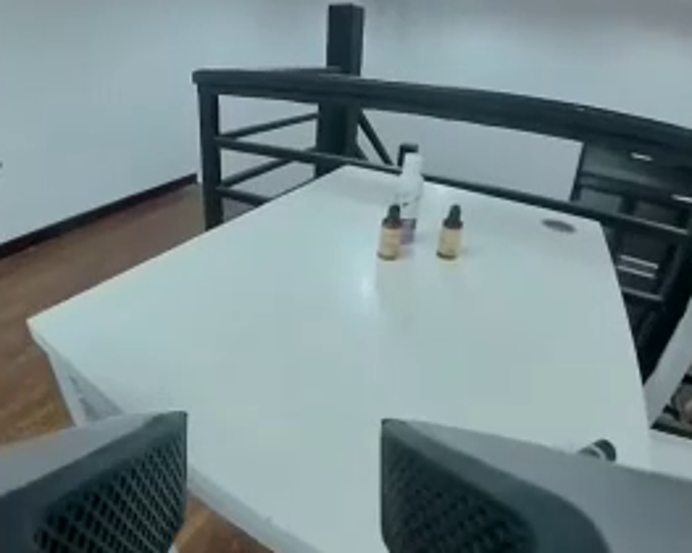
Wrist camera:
Q: Length of the straight line joining pixel (427, 77) and the standing bottles at (390, 235)?
A: 5.74 m
Q: Depth reading at the standing bottles at (390, 235)?
A: 0.56 m
Q: Is pixel (427, 77) farther from the camera than pixel (309, 119), or is it the other way around?
A: pixel (427, 77)
Q: What's the depth to pixel (498, 82)?
A: 5.07 m
Q: Would pixel (298, 17) be more than 1.6 m from the camera in this shot?
A: yep
Q: Compute the depth of pixel (430, 235) in camera coordinates.
A: 0.67 m
